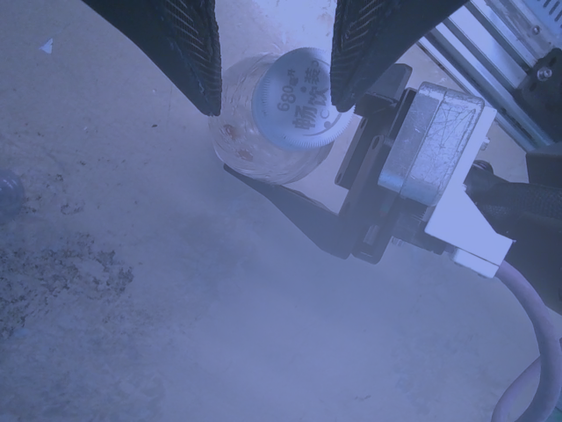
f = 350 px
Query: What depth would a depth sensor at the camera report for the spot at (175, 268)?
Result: 37.0 cm
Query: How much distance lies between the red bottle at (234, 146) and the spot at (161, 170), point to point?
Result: 19.6 cm
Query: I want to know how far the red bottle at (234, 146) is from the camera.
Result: 18.0 cm
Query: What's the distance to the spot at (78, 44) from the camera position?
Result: 31.6 cm
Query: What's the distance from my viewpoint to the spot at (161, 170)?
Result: 34.9 cm
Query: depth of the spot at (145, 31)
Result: 5.5 cm
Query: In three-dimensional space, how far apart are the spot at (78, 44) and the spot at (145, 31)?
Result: 33.4 cm
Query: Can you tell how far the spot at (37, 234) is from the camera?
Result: 34.0 cm
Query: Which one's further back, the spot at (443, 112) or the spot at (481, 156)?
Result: the spot at (481, 156)
